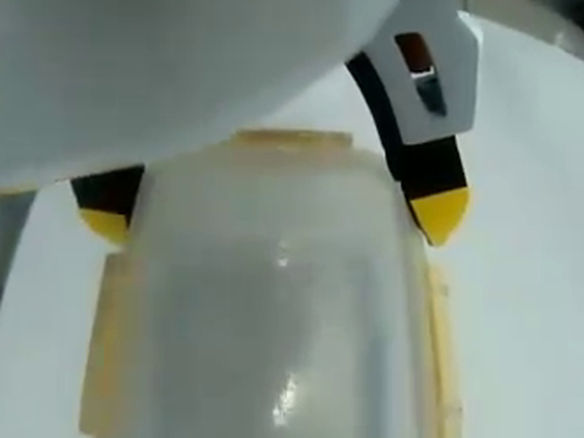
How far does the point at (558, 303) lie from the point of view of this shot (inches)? 8.0
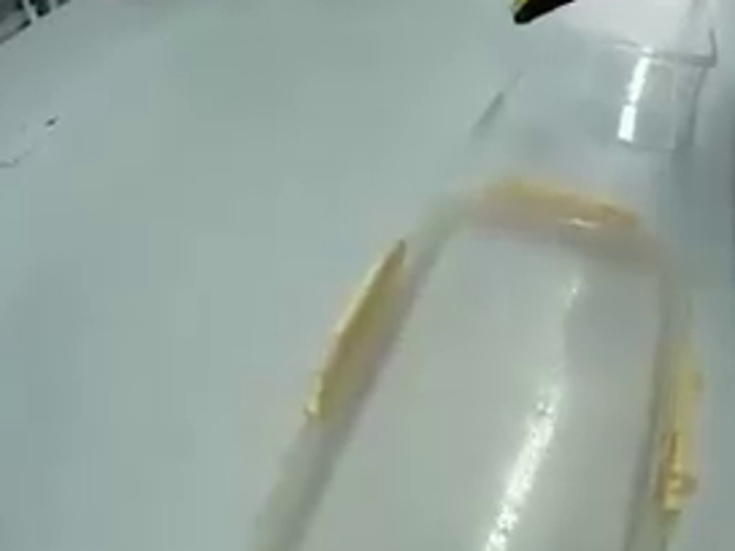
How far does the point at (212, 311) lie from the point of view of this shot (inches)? 8.8
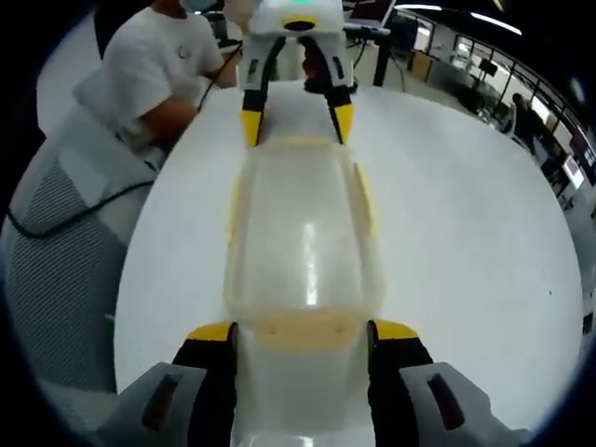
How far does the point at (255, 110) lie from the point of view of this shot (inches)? 7.0
